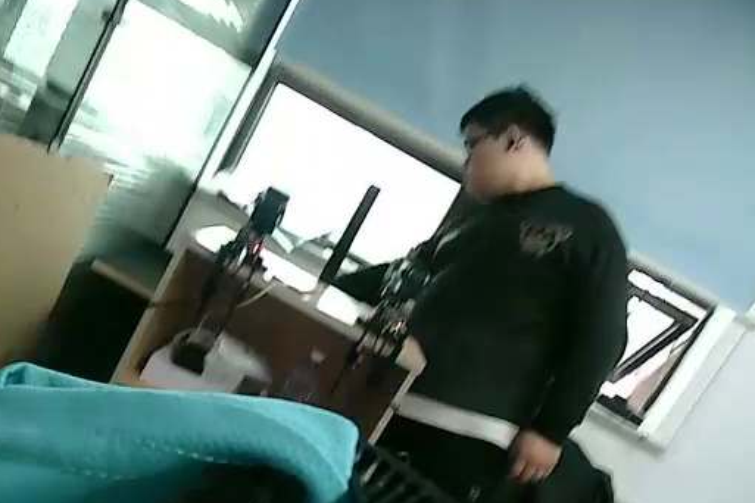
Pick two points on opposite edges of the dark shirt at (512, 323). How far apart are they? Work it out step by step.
Actual span ≈ 51.4 cm
Edges: (482, 412), (559, 186)
Span in pixels = sqrt((559 - 482)^2 + (412 - 186)^2) = 239 px
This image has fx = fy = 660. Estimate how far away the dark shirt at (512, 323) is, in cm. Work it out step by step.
Distance = focal length * actual span / span in pixels = 660 * 51.4 / 239 = 141.9 cm
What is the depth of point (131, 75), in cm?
170.7
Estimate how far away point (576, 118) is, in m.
2.36
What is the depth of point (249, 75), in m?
2.33
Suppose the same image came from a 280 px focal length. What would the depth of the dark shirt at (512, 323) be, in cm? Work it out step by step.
Distance = focal length * actual span / span in pixels = 280 * 51.4 / 239 = 60.2 cm
